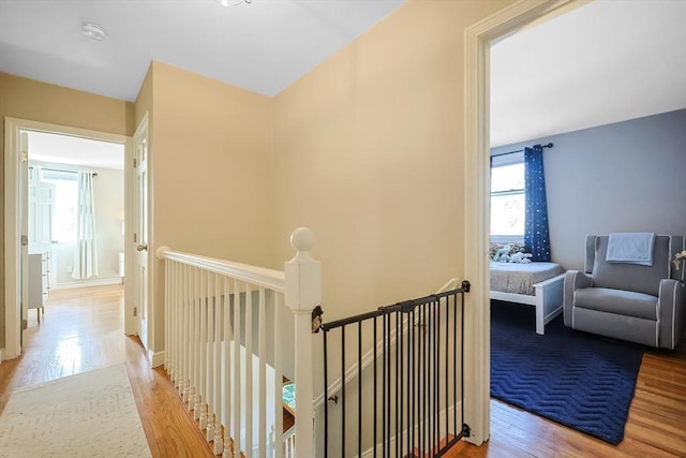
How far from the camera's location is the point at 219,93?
2.77 metres

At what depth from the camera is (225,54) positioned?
235 cm

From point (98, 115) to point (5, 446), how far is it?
2724 millimetres

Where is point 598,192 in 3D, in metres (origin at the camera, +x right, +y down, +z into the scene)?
(3.39, -0.48, 3.91)

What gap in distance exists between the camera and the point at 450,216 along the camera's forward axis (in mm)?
1543

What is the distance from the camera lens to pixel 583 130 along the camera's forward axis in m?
4.06

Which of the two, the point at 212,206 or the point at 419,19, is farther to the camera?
the point at 212,206

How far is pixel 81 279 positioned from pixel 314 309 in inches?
264

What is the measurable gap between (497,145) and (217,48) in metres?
4.45

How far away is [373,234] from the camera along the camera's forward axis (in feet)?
6.56

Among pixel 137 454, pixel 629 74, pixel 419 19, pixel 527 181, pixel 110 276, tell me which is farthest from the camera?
pixel 110 276

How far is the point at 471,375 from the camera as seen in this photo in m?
1.45

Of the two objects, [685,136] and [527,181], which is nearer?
[685,136]

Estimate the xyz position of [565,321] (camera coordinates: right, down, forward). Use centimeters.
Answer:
(240, 99, 318)

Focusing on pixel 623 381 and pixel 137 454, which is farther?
pixel 623 381

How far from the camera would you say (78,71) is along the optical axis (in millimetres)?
2486

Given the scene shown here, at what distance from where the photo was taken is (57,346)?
274 cm

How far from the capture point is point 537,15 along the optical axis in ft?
4.21

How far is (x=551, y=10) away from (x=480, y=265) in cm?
115

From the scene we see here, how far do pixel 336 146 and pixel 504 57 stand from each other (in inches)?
61.0

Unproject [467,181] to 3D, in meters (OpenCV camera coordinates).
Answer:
(0.61, -0.23, 1.45)

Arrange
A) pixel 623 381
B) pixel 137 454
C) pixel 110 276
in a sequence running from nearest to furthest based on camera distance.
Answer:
1. pixel 137 454
2. pixel 623 381
3. pixel 110 276

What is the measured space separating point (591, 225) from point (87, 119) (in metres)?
6.00
